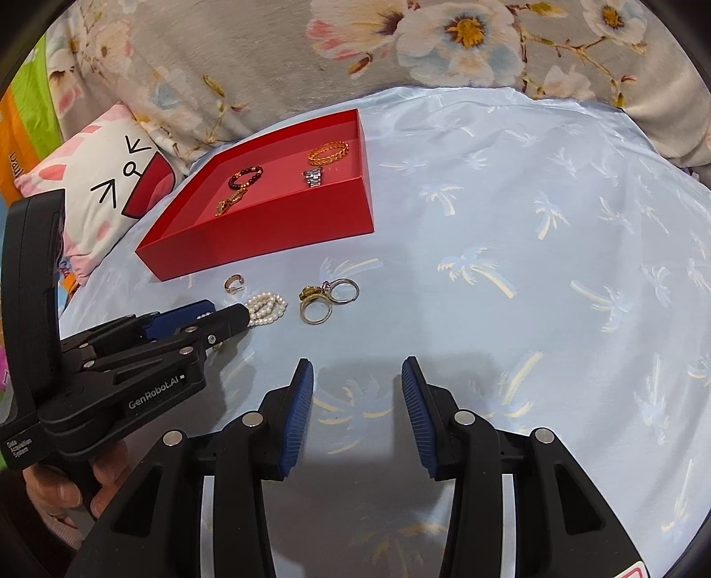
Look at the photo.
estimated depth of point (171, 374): 8.6 cm
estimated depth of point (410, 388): 10.5 cm
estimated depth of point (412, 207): 22.3 cm
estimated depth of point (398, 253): 19.2 cm
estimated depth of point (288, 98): 41.8 cm
